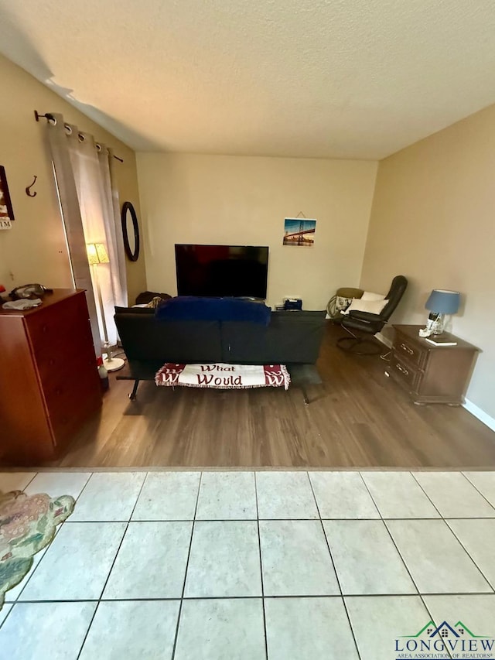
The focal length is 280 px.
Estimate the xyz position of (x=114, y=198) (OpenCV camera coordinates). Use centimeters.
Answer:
(-162, -160, 341)

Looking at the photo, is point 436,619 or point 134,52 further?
point 134,52

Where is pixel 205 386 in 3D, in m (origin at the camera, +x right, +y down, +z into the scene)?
(-0.37, 0.49, 2.46)

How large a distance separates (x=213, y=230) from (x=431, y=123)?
3032 millimetres

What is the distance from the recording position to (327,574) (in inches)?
50.6

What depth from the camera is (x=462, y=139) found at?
2633mm

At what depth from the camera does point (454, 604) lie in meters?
1.19

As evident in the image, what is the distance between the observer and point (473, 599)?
1.21 meters

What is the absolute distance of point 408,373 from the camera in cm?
273

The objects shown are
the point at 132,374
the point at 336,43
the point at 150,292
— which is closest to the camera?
the point at 336,43

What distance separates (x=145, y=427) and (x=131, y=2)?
251 centimetres

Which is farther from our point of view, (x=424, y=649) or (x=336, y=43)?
(x=336, y=43)

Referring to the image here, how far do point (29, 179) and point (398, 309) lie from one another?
4.09m

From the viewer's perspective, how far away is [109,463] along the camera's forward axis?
1.86 m

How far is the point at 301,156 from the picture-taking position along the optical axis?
4.15 m

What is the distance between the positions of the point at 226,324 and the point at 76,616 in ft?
5.76

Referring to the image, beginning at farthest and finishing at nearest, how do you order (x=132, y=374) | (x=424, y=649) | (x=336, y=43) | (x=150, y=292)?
1. (x=150, y=292)
2. (x=132, y=374)
3. (x=336, y=43)
4. (x=424, y=649)

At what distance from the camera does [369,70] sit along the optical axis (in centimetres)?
185

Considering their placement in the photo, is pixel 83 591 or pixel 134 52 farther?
pixel 134 52

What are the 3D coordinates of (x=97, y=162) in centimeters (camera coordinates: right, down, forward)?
(-155, -172, 288)

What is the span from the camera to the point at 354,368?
326 centimetres

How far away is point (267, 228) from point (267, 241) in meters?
0.21

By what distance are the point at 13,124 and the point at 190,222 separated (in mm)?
2677
